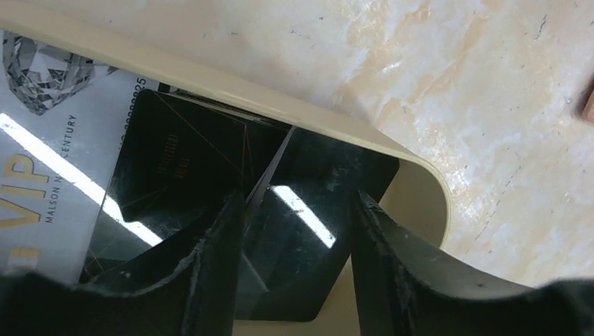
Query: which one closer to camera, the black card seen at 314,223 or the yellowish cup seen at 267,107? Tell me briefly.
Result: The yellowish cup, I think.
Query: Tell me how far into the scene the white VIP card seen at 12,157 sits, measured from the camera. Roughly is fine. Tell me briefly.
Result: Somewhere near 123 millimeters.
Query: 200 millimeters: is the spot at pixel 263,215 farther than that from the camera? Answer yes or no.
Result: No
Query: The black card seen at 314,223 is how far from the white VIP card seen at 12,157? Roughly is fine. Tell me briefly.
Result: Best guess: 108 millimeters.
